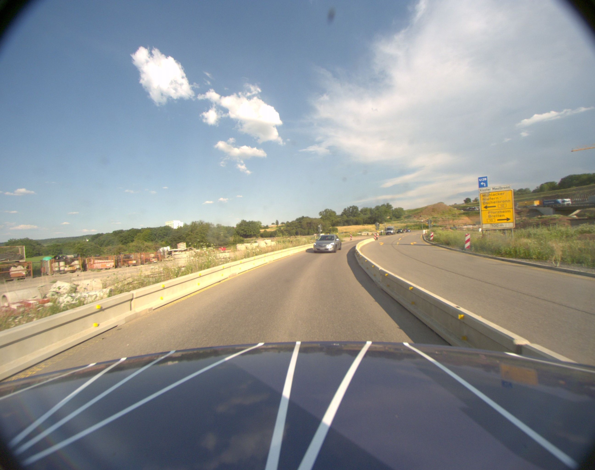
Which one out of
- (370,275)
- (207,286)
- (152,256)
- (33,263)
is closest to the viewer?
(207,286)

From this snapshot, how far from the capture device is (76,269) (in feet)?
44.8

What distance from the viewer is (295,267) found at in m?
10.6

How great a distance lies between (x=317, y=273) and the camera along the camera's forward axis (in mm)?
8609

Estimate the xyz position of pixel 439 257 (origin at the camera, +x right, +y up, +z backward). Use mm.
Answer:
(8771, -1248, -12975)

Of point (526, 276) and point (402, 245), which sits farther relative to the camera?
point (402, 245)

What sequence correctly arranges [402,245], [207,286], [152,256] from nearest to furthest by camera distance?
[207,286] → [152,256] → [402,245]

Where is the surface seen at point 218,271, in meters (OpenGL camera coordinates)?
(-2.69, -1.16, -7.01)

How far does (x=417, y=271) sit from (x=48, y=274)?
71.2 ft

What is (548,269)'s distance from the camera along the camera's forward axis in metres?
8.17

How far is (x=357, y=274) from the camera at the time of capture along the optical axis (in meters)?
8.37

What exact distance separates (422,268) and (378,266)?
1877 millimetres

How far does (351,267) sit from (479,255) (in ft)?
28.9

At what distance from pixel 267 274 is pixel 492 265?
10.5m

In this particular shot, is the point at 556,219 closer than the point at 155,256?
No

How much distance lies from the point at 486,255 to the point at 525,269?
391cm

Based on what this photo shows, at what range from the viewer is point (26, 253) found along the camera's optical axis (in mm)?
12608

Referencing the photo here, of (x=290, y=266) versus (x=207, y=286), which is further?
(x=290, y=266)

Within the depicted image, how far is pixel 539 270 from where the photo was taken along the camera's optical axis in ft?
27.5

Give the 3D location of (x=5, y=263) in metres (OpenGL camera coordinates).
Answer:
(-16.67, -1.48, -11.89)

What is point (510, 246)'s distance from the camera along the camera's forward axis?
12.0 m

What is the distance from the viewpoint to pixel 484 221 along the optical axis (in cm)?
1694

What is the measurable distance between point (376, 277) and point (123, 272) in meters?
15.6
